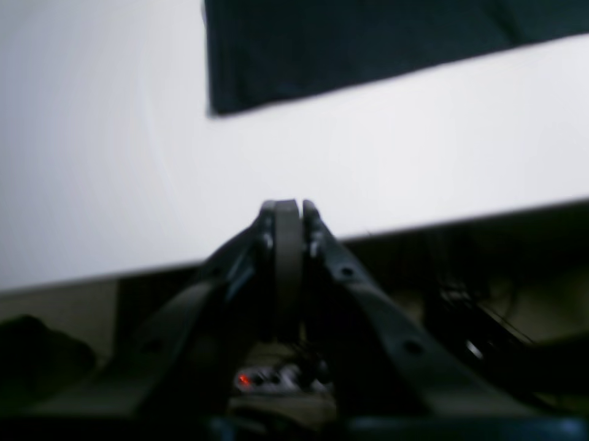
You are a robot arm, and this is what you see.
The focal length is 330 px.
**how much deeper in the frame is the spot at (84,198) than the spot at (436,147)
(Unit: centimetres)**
Roughly 6.7 cm.

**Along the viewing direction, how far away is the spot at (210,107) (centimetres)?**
Depth: 29.0 cm.

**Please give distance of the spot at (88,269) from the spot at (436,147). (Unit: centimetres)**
About 27.0 cm apart.

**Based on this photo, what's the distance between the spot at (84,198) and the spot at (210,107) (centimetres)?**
Somewhere around 13.7 cm.

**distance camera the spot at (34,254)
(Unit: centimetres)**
Around 27.4 cm.

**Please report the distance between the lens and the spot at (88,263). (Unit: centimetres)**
About 25.7 cm from the camera.

